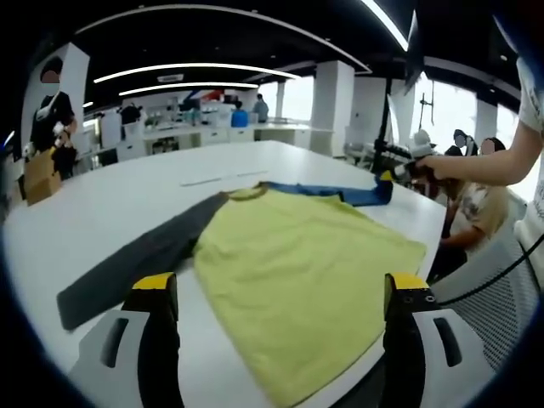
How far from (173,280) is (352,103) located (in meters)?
5.51

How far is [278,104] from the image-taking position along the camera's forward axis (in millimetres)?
5637

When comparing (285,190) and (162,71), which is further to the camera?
(162,71)

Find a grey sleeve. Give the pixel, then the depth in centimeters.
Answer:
(144, 263), 20.1 centimeters

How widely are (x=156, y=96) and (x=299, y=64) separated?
4820 mm

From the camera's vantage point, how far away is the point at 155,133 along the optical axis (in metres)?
2.06

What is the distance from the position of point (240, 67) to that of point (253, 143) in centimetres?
478.0

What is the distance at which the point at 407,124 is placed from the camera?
333.8 cm

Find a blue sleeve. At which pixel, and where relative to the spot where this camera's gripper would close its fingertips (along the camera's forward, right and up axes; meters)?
[340, 194], offset (0.305, 0.154, 0.064)

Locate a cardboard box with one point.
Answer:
[38,174]

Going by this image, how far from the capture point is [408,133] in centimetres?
338.9

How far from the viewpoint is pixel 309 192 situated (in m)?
0.47

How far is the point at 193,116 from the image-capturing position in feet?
16.15

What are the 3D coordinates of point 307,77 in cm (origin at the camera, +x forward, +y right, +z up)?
(469.3, 88.1, 382.8)

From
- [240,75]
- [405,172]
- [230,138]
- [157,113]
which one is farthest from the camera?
[240,75]

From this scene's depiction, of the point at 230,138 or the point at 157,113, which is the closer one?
the point at 230,138

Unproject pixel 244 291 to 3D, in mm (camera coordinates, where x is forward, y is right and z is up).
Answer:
(196, -42, -112)

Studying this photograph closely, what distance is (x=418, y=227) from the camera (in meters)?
0.35

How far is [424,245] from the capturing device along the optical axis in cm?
28.1

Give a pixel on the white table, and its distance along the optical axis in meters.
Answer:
(127, 191), 0.418 meters

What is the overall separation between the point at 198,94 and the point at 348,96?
4.84 m
